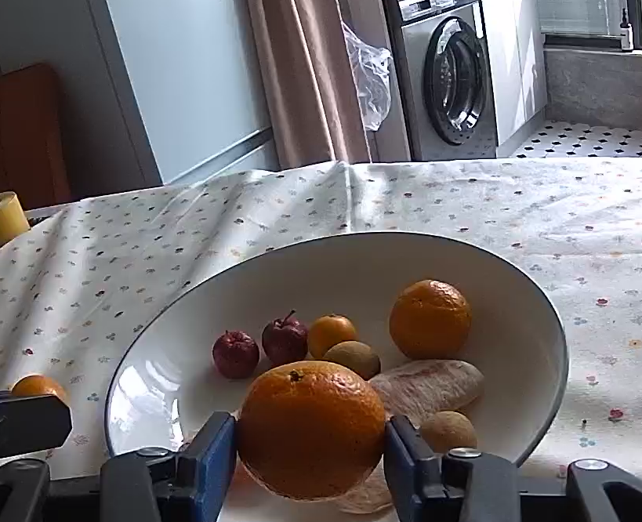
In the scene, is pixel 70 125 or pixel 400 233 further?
pixel 70 125

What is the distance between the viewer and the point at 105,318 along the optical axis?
388 mm

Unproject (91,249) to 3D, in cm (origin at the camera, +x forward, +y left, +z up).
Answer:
(50.3, 20.8, 1.2)

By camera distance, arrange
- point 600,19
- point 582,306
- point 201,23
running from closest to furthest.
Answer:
point 582,306 < point 201,23 < point 600,19

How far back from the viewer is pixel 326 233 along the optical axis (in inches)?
17.07

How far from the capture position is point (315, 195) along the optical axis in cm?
50.2

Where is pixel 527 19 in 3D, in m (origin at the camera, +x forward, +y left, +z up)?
(2.322, -0.910, 1.075)

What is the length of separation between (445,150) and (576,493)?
6.150ft

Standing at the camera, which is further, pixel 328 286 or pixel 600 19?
pixel 600 19

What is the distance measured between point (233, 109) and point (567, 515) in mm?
1193

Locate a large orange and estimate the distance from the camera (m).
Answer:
(313, 429), 0.129 m

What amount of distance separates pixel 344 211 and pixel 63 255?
9.75 inches

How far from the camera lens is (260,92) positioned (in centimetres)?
124.8

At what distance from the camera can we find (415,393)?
240 mm

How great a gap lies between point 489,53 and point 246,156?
1.229m

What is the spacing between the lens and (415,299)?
0.272m

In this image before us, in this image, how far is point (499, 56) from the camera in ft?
6.925

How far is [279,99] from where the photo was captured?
1251mm
